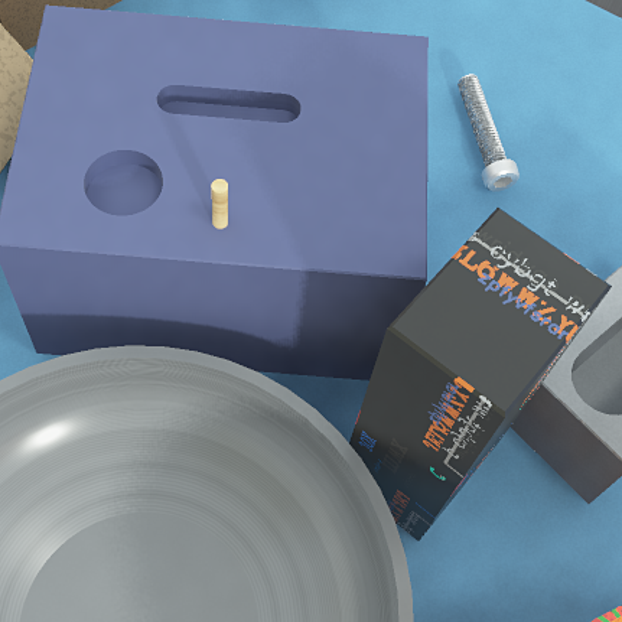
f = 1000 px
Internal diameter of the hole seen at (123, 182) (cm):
2
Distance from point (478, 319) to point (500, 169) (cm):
15
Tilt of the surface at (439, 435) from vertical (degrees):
0
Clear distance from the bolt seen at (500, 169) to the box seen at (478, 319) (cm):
8
